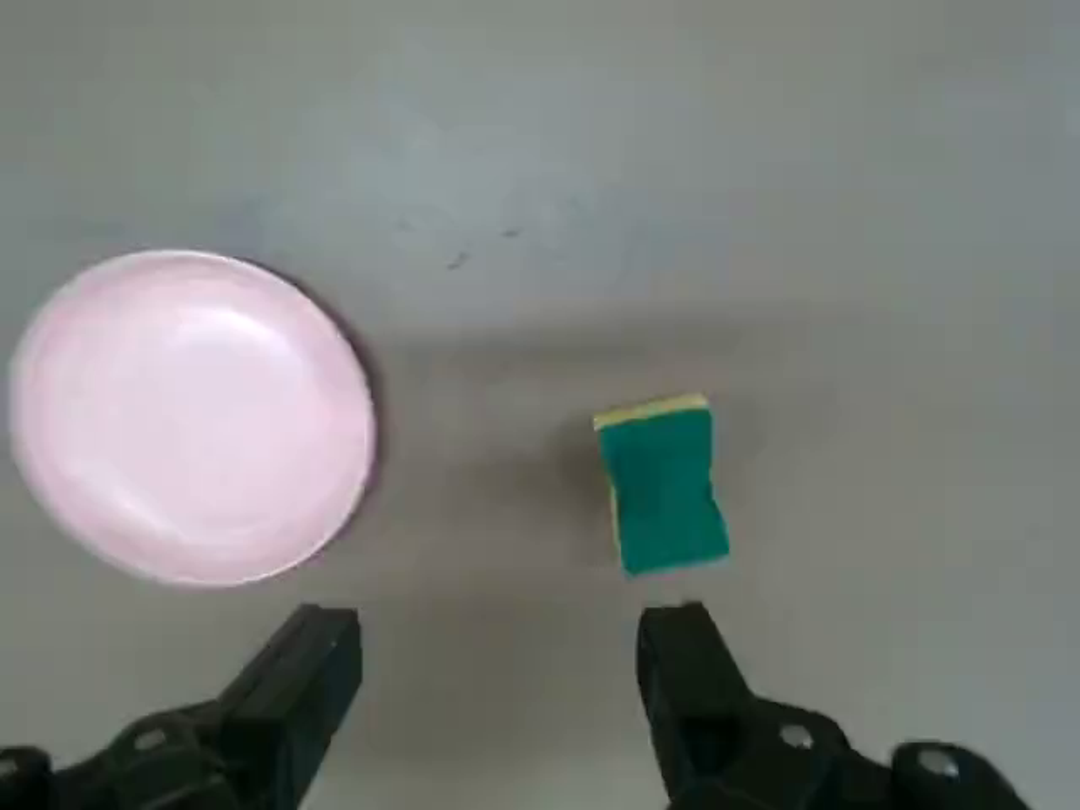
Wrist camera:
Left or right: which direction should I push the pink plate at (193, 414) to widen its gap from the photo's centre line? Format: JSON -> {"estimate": "left"}
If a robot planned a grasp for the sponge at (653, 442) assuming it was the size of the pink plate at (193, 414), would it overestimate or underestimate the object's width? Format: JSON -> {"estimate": "overestimate"}
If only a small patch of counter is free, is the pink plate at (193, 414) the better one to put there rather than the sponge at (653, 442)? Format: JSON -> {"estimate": "no"}
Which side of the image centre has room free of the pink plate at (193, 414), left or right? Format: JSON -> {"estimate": "right"}
